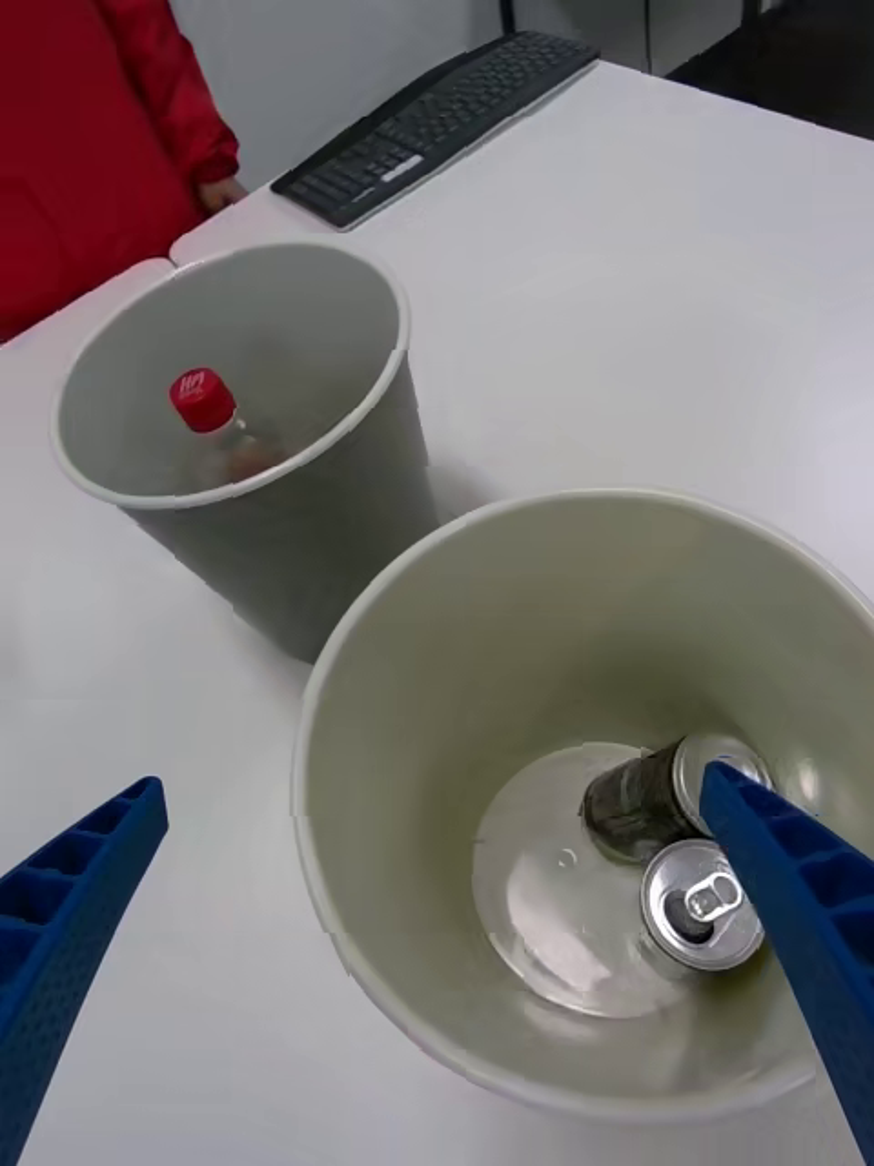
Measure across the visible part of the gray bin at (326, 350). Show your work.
Physical size ≈ 19.2 cm
Opposite edges: (169, 549), (388, 276)
Apparent size = √((388 - 169)² + (549 - 276)²) = 350 px
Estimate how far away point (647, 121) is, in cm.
82.4
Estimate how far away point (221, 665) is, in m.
0.555
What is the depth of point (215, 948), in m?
0.441
